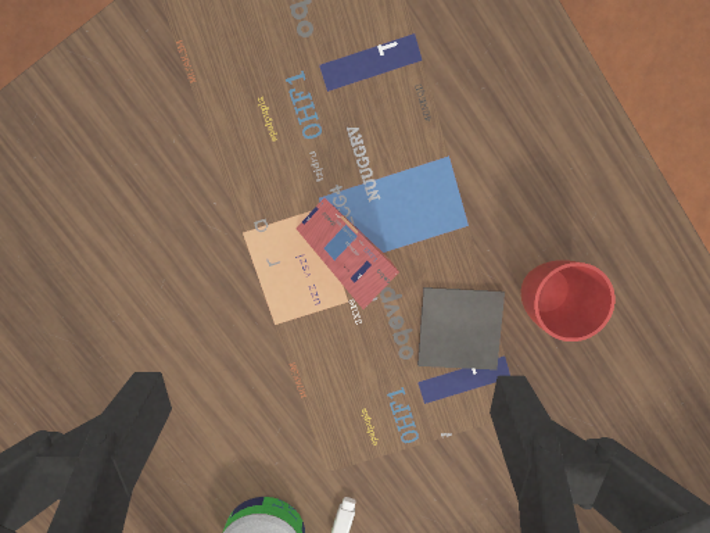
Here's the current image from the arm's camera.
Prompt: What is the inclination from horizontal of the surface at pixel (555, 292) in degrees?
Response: 0 deg

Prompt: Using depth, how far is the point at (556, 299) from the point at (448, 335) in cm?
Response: 11.3 centimetres

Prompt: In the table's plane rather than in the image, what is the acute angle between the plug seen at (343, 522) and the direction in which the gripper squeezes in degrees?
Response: 74 deg

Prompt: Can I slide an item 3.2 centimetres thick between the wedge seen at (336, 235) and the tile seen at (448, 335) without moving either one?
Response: yes

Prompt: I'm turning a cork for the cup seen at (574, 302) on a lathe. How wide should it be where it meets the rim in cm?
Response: 6.4 centimetres

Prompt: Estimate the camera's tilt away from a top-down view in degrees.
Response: 8 deg

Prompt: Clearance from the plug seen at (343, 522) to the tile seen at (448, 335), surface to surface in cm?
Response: 16.0 centimetres

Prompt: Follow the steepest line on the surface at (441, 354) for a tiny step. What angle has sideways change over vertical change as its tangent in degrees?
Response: 90 deg

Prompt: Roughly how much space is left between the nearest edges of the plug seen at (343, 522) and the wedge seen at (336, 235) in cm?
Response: 22.4 centimetres

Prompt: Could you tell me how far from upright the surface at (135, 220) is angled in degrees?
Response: 90 deg

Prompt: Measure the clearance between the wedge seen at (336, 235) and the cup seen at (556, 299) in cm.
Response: 12.4 centimetres

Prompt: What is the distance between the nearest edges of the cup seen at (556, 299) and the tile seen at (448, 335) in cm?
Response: 1.5 centimetres

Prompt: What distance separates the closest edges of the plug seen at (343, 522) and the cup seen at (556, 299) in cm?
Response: 26.1 centimetres

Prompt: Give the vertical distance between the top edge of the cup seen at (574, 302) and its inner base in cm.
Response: 5.7 centimetres

